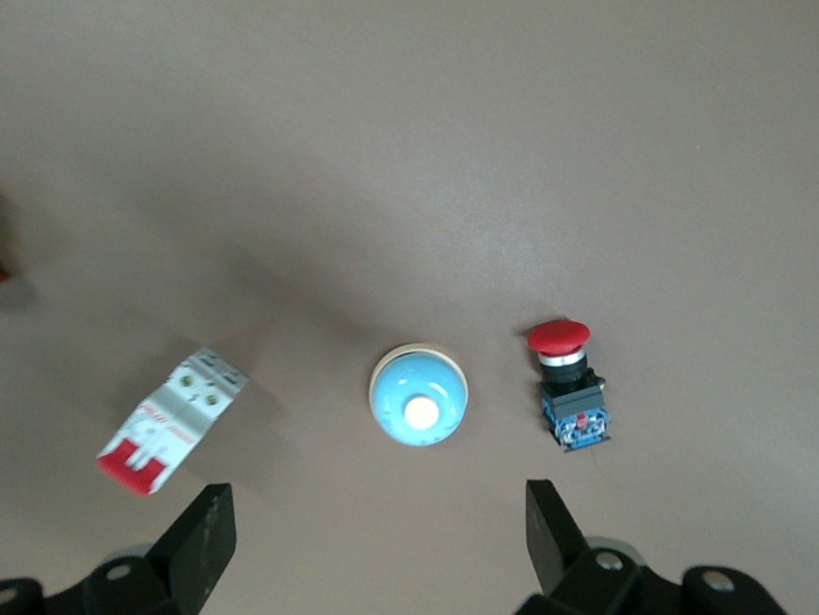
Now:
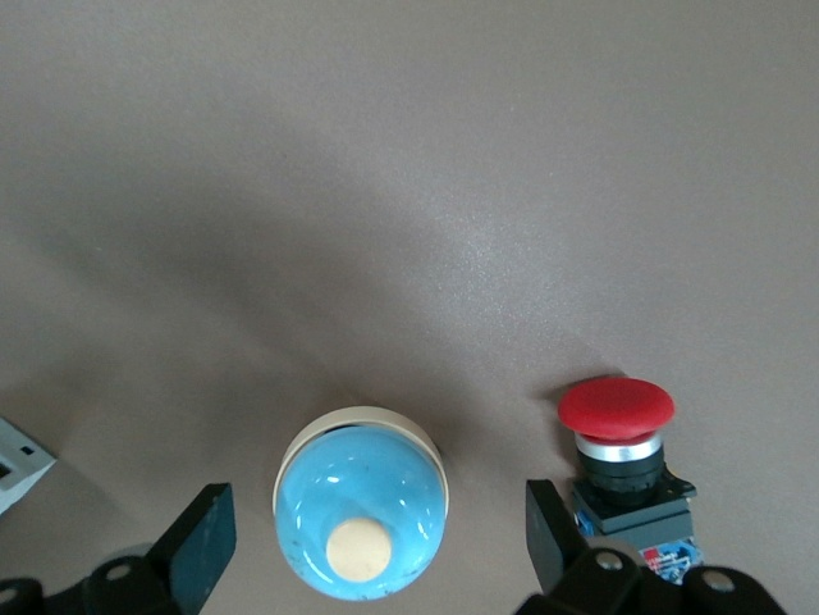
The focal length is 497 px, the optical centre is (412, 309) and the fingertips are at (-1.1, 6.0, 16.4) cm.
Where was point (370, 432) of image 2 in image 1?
[422, 356]
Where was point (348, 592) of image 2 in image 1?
[415, 438]
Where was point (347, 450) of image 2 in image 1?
[411, 366]
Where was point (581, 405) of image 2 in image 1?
[540, 336]
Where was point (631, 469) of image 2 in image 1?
[567, 369]
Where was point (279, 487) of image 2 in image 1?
[374, 387]
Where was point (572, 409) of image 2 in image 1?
[536, 339]
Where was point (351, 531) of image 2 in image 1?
[417, 403]
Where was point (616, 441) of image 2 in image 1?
[559, 354]
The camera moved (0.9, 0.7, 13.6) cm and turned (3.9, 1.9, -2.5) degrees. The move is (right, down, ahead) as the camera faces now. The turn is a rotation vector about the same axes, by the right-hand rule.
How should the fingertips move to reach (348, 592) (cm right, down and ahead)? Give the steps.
Match in image 1: (415, 438)
Lens distortion: small
With the camera's turn undone = (415, 438) rotated by (-3.9, -1.9, 2.5) degrees = (392, 475)
Parallax in y = 475 - 592 = -117 px
Pixels from centre = 475 - 309 = 166 px
Depth = (focal length × move down - pixels from centre × move ahead) / parallax = (497 × 0.7 - 166 × 13.6) / (-117) = (347.9 - 2257.6) / (-117) = -1909.7 / (-117) = 16.3 cm
Right of the camera = (x - centre x) × depth / focal length = (348 - 412) × 16.3 / 497 = -2.1 cm
Down from the camera = (y - centre y) × depth / focal length = (592 - 309) × 16.3 / 497 = 9.3 cm
From the fingertips = (right, down, depth) - fingertips = (-2.1, 9.3, 16.3) - (-1.1, 6.0, 16.4) = (-1.0, 3.3, -0.1) cm
Between the fingers? no
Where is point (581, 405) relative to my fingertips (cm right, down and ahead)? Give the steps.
Match in image 1: (540, 336)
Lens distortion: small
With the camera's turn undone = (540, 336) rotated by (-3.9, -1.9, 2.5) degrees = (521, 375)
Parallax in x = 521 - 581 = -60 px
Pixels from centre = 521 - 412 = 109 px
Depth = (focal length × move right - pixels from centre × move ahead) / parallax = (497 × 0.9 - 109 × 13.6) / (-60) = (447.3 - 1482.4) / (-60) = -1035.1 / (-60) = 17.3 cm
Right of the camera = (x - centre x) × depth / focal length = (581 - 412) × 17.3 / 497 = 5.9 cm
Down from the camera = (y - centre y) × depth / focal length = (405 - 309) × 17.3 / 497 = 3.3 cm
From the fingertips = (right, down, depth) - fingertips = (5.9, 3.3, 17.3) - (-1.1, 6.0, 16.4) = (7.0, -2.7, 0.9) cm
Between the fingers? no
